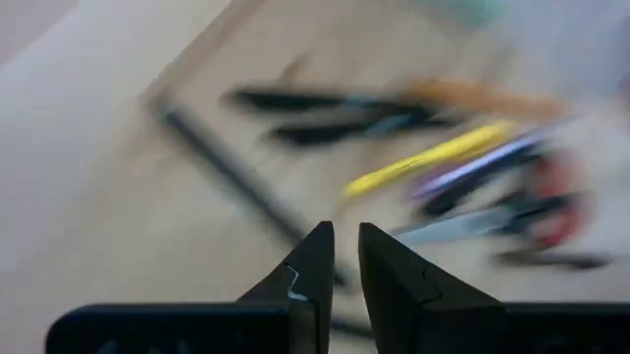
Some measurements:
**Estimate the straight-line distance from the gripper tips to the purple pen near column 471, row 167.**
157 mm

